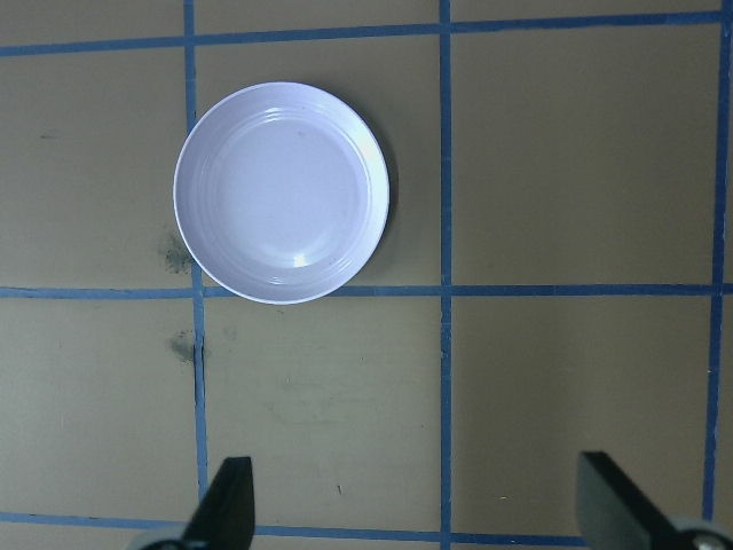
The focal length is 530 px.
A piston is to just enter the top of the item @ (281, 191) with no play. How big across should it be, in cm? 19.0
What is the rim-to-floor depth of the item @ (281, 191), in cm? 2.2
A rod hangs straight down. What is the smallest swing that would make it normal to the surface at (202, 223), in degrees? 36
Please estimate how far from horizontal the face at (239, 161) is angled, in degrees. 5
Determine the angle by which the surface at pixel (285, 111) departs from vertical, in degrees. 62
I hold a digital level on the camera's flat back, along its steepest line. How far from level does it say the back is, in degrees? 7
